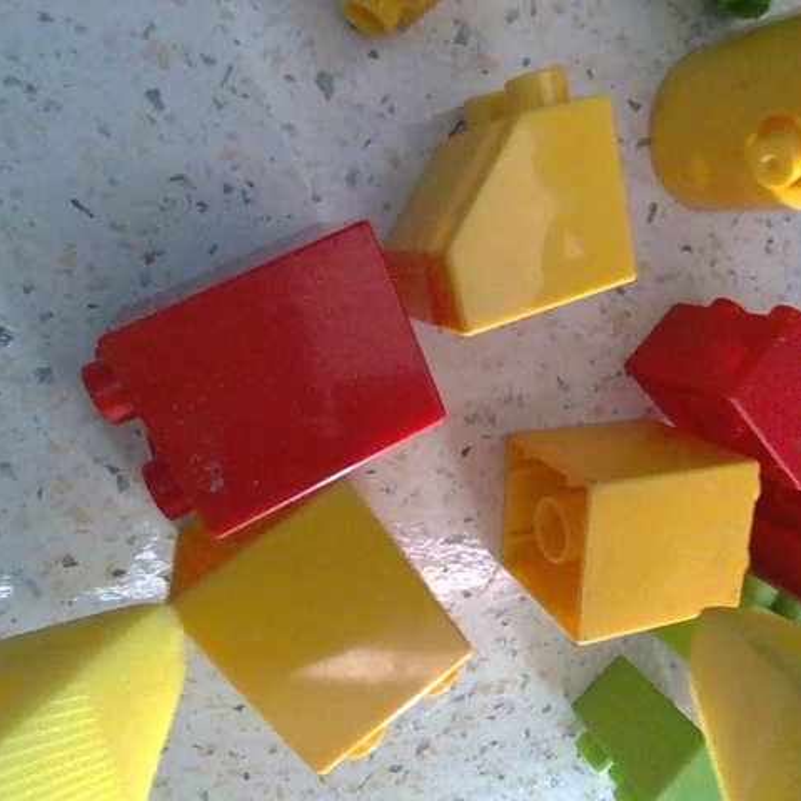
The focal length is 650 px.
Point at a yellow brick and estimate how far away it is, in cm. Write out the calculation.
Position in the image: (319, 623)
Edge pixels: (227, 676), (397, 549)
Apparent span = √((397 − 227)² + (676 − 549)²) = 212 px
Real span ≈ 3.1 cm
Distance = focal length × real span / apparent span = 650 × 3.1 / 212 = 9.5 cm
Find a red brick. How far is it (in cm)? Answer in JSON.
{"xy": [266, 376], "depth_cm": 8.8}
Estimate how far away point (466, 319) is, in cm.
9.6
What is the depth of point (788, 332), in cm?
11.9
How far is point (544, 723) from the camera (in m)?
0.163
